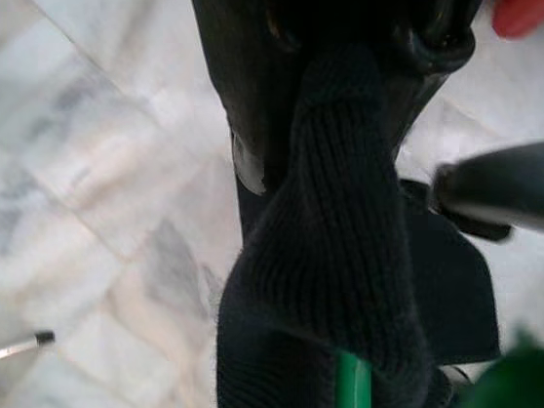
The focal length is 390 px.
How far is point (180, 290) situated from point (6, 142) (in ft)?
1.632

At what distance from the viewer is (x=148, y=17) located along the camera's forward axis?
811 mm

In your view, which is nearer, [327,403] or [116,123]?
[327,403]

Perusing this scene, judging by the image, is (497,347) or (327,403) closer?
(327,403)

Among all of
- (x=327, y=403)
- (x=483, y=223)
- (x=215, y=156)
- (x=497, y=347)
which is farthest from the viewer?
(x=215, y=156)

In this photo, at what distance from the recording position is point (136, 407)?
2.694 ft

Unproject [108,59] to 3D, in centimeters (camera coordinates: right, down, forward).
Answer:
(-33.7, -29.9, 82.3)

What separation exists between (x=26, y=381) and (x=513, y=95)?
1171 mm

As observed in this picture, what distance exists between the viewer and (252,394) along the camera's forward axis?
0.068 metres

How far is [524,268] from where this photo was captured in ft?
2.332

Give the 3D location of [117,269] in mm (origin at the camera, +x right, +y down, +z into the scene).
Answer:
(-325, 139, 821)

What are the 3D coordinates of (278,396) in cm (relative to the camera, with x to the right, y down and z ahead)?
(0.1, 3.4, 6.6)

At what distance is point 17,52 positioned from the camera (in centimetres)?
86.4

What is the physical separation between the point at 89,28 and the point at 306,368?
945mm

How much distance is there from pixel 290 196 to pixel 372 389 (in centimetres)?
3.6

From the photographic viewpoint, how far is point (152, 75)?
81.0 cm

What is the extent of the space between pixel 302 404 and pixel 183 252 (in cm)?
76.8

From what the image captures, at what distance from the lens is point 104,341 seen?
0.827 metres

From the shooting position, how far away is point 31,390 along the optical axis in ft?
2.786

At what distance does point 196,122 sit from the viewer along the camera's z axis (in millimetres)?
801

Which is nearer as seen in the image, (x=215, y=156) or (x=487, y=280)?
(x=487, y=280)

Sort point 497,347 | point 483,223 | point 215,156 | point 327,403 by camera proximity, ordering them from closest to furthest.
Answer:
point 327,403
point 497,347
point 483,223
point 215,156

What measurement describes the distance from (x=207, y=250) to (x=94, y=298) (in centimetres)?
26.8
